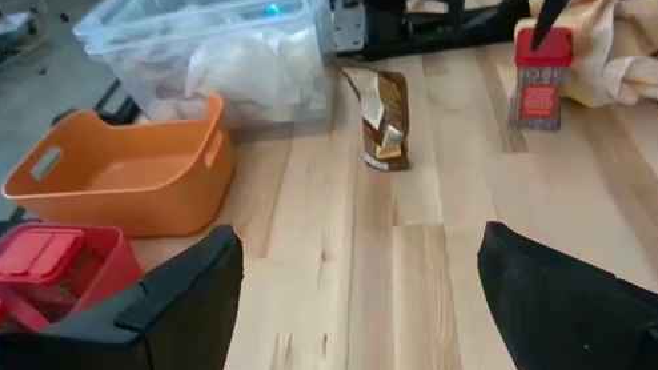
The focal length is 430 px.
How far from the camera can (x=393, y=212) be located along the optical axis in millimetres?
394

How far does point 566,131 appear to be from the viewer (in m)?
0.42

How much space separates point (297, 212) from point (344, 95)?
19.9 centimetres

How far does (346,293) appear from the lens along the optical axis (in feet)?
1.13

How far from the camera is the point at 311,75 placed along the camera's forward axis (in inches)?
17.72

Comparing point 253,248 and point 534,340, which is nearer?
point 534,340

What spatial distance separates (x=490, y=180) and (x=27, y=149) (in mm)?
2656

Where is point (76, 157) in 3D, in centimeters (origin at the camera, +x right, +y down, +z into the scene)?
(-29.1, -3.1, 48.6)

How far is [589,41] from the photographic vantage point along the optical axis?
16.48 inches

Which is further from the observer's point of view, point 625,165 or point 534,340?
point 625,165

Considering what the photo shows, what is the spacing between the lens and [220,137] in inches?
16.95

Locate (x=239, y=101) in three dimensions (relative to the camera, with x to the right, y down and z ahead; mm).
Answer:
(-100, -92, 472)

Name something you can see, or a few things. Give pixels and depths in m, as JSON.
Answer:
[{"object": "red spice box", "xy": [538, 81], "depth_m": 0.395}]

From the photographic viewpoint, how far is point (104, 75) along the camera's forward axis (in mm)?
2833

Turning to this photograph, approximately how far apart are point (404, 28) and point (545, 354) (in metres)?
0.55

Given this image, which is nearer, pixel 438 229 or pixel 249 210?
pixel 438 229

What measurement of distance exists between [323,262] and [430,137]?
0.18 m

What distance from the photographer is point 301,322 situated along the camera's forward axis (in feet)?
1.10
